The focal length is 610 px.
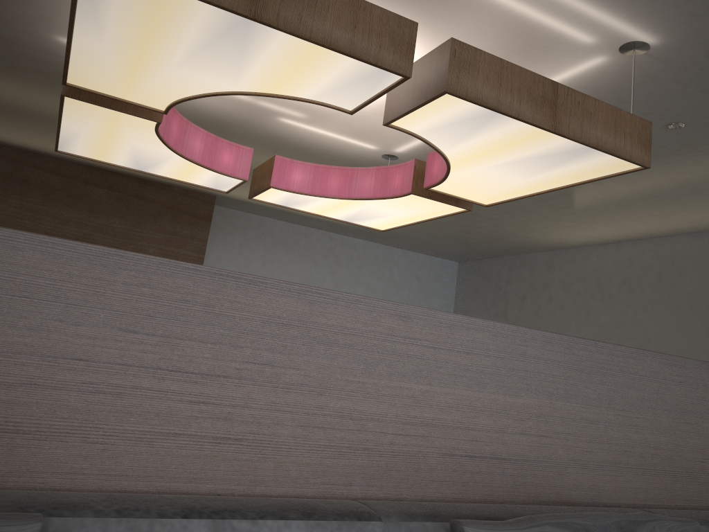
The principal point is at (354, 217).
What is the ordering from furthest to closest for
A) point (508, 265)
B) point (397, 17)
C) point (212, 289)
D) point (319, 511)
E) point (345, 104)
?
point (508, 265), point (345, 104), point (397, 17), point (212, 289), point (319, 511)

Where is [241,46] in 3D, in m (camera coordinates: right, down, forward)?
(-0.40, -0.61, 2.19)

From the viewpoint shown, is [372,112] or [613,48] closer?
[613,48]

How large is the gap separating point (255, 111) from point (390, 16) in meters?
2.33

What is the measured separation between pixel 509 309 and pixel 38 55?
615cm

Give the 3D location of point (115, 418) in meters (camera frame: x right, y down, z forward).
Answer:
(-0.39, 0.33, 1.01)

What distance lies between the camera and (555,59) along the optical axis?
10.3 ft

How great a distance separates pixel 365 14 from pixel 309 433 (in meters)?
1.52

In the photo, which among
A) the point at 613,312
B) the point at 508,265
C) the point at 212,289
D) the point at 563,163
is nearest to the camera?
the point at 212,289

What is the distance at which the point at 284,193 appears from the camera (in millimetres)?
4172

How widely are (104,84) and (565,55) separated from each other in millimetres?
2208

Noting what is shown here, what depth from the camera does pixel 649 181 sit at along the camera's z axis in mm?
4683

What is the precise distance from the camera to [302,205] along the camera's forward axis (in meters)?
4.44

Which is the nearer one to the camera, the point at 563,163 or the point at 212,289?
the point at 212,289

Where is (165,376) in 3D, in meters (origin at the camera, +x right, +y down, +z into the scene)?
(-0.33, 0.27, 1.06)

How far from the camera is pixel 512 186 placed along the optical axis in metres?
3.34

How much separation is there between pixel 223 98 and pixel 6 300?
3421 millimetres

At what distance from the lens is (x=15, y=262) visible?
3.20 feet

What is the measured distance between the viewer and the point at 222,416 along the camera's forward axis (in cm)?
109

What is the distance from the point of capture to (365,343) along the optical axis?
1241 millimetres

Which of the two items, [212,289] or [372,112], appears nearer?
[212,289]

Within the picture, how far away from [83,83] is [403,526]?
7.87ft

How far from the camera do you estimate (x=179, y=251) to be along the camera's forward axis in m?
6.87
